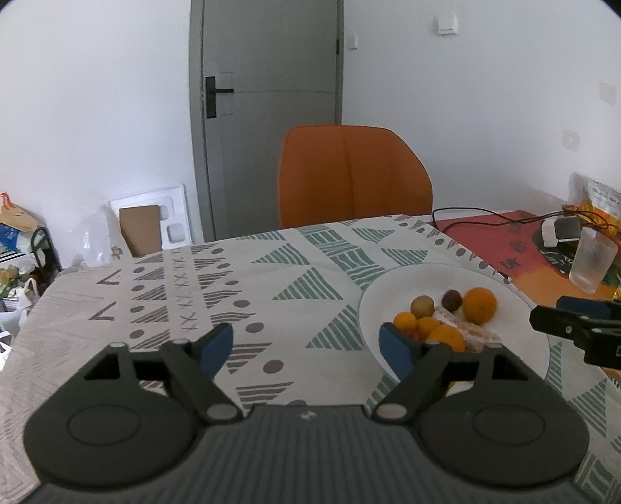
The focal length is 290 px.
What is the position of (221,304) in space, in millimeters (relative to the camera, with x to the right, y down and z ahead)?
(-95, 50, 307)

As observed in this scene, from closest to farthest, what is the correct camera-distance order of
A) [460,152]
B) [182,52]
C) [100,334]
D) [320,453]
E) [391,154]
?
[320,453] → [100,334] → [391,154] → [460,152] → [182,52]

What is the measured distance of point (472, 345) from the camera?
0.235 metres

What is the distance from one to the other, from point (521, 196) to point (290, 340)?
33.45 inches

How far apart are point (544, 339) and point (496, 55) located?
0.917 metres

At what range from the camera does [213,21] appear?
105.1cm

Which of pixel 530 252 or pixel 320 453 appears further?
pixel 530 252

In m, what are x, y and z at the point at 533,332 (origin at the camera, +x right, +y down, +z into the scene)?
(0.232, 0.075, 0.223)

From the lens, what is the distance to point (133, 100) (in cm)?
111.0

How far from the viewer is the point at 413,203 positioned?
77.3 cm

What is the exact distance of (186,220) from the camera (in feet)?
4.922

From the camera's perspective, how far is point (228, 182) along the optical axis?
1522 millimetres

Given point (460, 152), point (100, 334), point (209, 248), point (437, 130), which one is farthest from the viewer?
point (437, 130)

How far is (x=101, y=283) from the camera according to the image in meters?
0.338

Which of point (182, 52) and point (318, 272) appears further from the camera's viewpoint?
point (182, 52)

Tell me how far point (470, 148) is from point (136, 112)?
1529 mm

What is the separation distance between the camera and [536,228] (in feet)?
1.816

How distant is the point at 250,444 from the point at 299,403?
180mm

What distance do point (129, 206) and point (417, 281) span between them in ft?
5.021

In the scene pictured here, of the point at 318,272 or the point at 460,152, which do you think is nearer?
the point at 318,272

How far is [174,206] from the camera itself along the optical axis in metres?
1.441

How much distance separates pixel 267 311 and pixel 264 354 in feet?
0.195

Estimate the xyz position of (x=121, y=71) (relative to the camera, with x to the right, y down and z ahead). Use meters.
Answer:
(-0.946, -0.954, 1.000)
